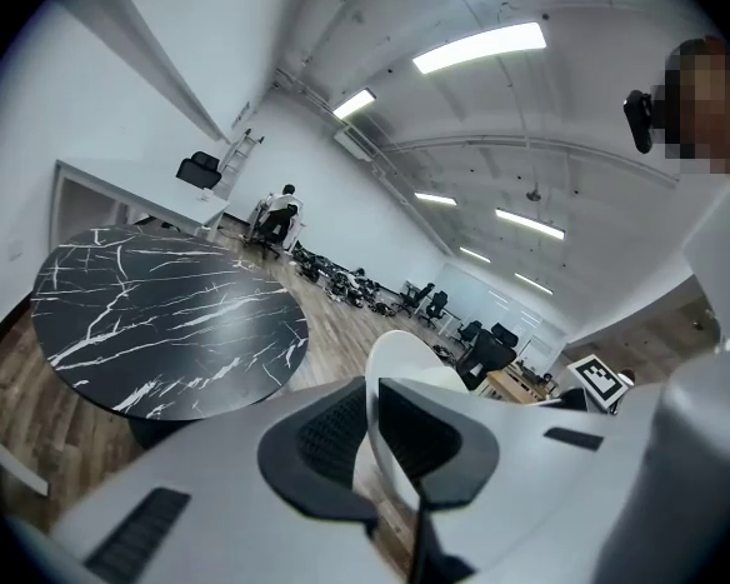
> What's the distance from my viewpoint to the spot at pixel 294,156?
344 centimeters or so.
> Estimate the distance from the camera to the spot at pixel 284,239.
Somewhere near 282 centimeters.
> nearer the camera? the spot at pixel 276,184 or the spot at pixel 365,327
The spot at pixel 365,327 is closer.
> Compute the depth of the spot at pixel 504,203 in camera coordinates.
339 centimeters or so.
